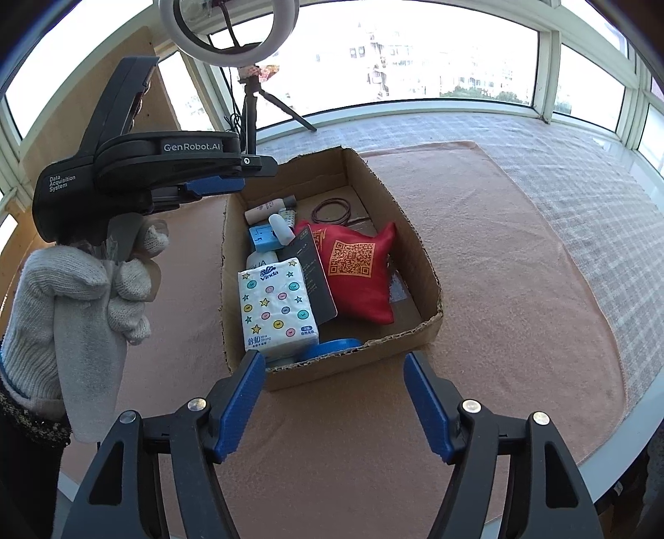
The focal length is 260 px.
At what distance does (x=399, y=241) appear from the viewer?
24.0 centimetres

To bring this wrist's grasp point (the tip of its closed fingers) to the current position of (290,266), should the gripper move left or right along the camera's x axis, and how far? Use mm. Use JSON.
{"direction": "left", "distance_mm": 36}

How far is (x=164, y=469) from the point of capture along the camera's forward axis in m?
0.18

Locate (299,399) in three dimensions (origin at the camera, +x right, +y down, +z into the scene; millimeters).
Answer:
(-30, 100, 213)

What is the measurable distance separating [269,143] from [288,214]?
13.14 inches

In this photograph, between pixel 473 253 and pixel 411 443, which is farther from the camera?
pixel 473 253

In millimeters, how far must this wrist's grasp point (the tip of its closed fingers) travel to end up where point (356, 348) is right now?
37

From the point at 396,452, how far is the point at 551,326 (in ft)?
0.67

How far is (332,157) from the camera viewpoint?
315 millimetres

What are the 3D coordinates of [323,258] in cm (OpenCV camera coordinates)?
(-0.9, -2.6, 22.1)

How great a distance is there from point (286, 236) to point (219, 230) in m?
0.17

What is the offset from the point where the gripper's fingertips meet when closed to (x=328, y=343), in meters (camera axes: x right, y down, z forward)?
(-0.004, 0.003, 0.051)

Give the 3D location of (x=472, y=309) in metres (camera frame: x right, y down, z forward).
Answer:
(0.137, 0.021, 0.227)

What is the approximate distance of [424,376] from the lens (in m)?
0.09

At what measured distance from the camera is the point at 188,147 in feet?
0.34

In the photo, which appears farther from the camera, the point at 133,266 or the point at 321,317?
the point at 321,317

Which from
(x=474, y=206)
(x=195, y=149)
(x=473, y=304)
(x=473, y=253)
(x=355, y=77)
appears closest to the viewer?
(x=195, y=149)

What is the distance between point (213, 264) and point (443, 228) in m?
0.30

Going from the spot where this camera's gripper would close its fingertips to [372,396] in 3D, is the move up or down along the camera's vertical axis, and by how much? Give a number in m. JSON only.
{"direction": "down", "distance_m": 0.056}

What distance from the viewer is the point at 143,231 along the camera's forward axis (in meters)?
0.13

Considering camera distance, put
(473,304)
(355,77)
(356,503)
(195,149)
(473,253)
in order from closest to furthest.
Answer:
(195,149) < (356,503) < (473,304) < (473,253) < (355,77)

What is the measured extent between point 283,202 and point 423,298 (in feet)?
0.73

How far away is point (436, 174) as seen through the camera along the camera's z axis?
343 mm

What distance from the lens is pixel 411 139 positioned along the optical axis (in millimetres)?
422

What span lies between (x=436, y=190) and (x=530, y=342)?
23.7 centimetres

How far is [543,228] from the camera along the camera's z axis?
0.26m
